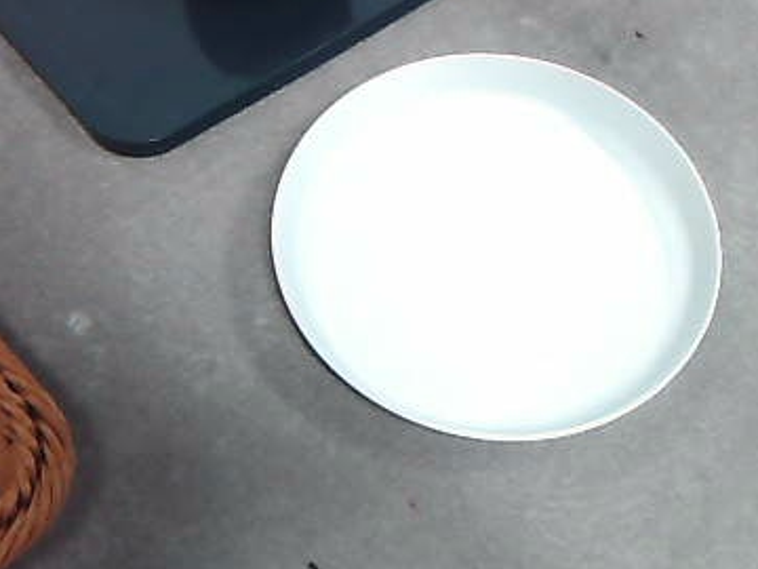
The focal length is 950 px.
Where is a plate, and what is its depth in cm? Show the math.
Location: (500, 262)
Opposite edges: (274, 247), (719, 247)
Apparent span = 719 - 274 = 445 px
Actual span ≈ 18.8 cm
Distance = focal length × actual span / apparent span = 950 × 18.8 / 445 = 40.1 cm
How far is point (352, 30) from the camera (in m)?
0.45
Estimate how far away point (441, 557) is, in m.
0.36
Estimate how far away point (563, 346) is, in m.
0.40
